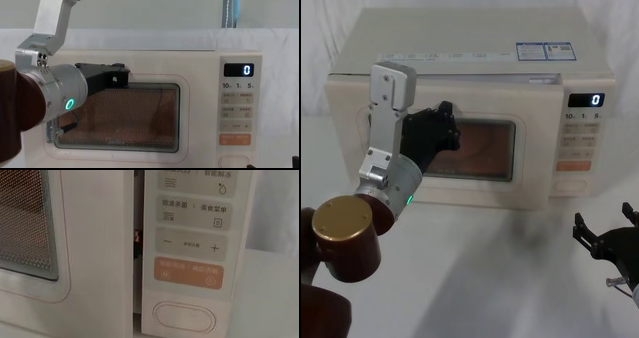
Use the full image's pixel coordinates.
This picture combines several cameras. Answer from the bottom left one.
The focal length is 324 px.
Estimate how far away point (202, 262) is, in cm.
26.5
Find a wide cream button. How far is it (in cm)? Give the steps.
Pixel: (185, 316)
Opposite edges: (154, 311), (215, 322)
Apparent size = √((215 - 154)² + (322 - 311)²) = 62 px
Real size ≈ 5.7 cm
Depth = focal length × real size / apparent size = 324 × 5.7 / 62 = 29.8 cm
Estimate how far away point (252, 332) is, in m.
0.347
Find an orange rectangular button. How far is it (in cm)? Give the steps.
Pixel: (188, 272)
Opposite edges: (154, 267), (223, 278)
Apparent size = √((223 - 154)² + (278 - 267)²) = 70 px
Real size ≈ 5.9 cm
Depth = focal length × real size / apparent size = 324 × 5.9 / 70 = 27.3 cm
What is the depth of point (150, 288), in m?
0.287
